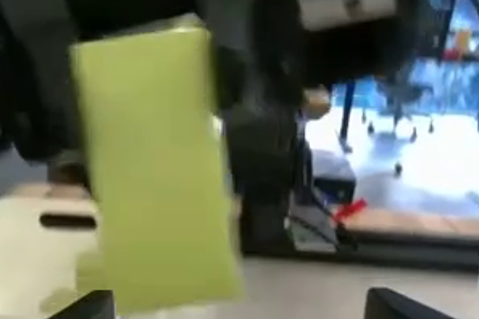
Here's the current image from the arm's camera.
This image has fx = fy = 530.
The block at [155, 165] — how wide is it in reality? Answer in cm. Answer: The width of the block at [155, 165] is 2.9cm.
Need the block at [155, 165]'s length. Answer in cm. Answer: The true length of the block at [155, 165], not its pixel size, is 5.9cm.
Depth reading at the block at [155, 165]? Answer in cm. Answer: The distance between the lens and the block at [155, 165] is 11.4cm.
